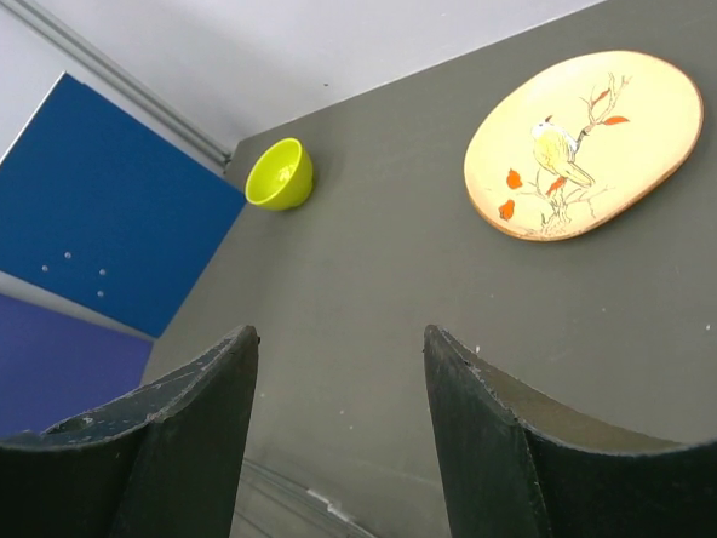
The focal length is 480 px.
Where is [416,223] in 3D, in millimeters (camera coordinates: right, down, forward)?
(65, -51, 540)

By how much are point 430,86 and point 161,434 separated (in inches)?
25.14

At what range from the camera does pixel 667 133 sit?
0.38m

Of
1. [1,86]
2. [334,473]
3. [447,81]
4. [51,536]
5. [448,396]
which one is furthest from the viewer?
[1,86]

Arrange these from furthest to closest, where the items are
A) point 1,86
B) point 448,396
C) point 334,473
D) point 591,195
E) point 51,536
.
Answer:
point 1,86, point 334,473, point 591,195, point 448,396, point 51,536

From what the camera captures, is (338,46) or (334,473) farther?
(338,46)

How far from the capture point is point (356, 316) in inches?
20.92

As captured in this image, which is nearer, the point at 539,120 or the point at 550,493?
the point at 550,493

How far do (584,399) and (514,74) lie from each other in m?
0.38

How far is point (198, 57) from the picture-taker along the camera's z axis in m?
0.76

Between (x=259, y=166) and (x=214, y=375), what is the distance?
0.65 m

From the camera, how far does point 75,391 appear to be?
0.70 meters

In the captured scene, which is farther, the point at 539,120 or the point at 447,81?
the point at 447,81

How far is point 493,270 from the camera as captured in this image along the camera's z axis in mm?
450

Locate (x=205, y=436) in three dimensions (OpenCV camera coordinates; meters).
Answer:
(-0.030, 0.033, 0.092)

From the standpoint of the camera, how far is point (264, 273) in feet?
2.24

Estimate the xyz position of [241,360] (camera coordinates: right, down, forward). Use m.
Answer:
(-0.030, 0.024, 0.123)

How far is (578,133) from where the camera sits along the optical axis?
0.45 m

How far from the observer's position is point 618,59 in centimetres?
44.0

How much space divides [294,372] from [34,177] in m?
0.45

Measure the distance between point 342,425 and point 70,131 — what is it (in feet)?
1.79

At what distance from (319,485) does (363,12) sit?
0.56m

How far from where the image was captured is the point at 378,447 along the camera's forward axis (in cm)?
44.0
